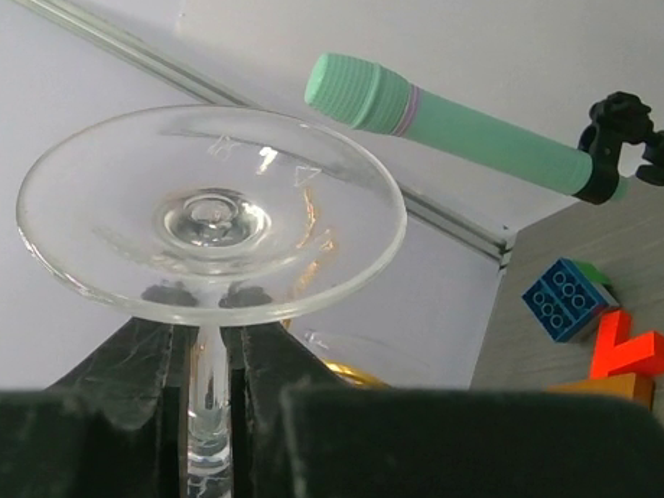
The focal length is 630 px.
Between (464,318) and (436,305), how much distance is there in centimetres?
4.7

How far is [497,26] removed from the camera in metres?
0.703

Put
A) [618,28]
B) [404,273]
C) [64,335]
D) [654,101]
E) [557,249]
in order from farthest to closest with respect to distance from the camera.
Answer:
[404,273], [557,249], [64,335], [654,101], [618,28]

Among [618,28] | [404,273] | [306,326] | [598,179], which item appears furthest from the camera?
[404,273]

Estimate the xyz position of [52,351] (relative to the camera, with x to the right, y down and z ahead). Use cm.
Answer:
(-36.1, 13.4, 76.6)

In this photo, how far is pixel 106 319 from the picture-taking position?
0.804 m

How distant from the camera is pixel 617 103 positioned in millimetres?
463

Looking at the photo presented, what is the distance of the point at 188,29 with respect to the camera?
0.879 metres

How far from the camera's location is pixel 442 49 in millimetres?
756

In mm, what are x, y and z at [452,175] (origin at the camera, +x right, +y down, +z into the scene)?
(172, -110, 958)

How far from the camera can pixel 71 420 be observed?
32 millimetres

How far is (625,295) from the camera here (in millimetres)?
702

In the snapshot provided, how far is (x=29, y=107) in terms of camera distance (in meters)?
0.843

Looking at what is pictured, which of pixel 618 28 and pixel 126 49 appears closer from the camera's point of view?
pixel 618 28

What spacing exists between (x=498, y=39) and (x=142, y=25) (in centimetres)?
50.4

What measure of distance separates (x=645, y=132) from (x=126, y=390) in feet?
1.571

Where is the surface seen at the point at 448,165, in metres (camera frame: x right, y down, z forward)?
(0.164, -0.123, 0.944)

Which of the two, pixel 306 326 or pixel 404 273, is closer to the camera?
pixel 306 326

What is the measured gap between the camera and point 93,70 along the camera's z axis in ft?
2.945

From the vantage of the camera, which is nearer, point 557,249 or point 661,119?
point 661,119

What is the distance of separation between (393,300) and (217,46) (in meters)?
0.465

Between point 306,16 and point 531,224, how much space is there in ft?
1.503

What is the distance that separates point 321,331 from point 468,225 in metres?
0.301
